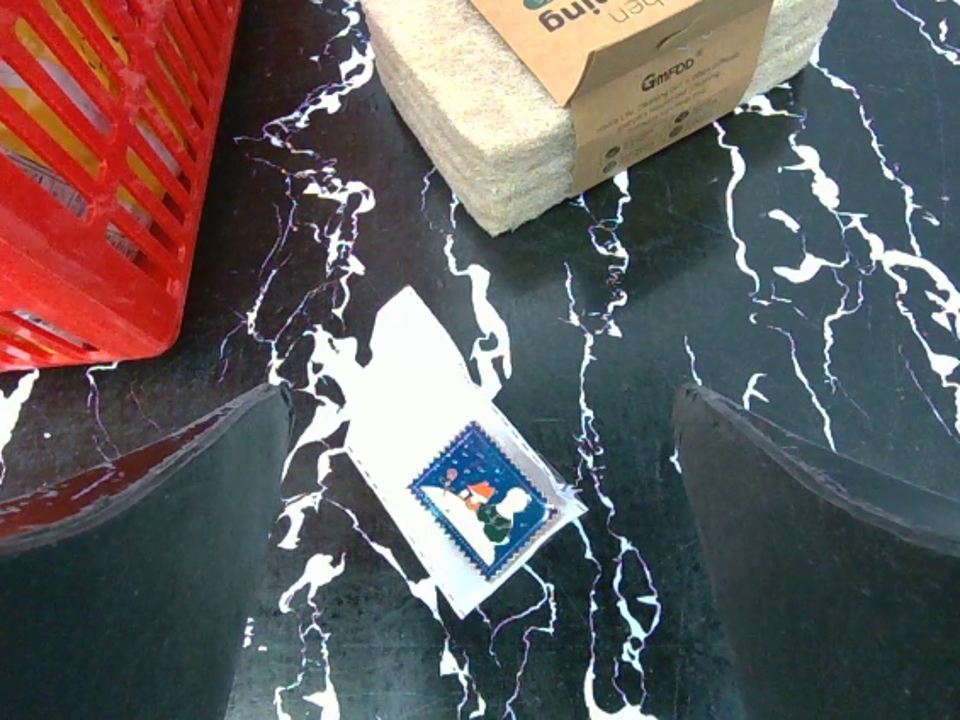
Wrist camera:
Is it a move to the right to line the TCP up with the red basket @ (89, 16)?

no

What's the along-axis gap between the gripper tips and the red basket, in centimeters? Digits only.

10.4

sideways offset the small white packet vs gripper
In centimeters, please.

0.3 left

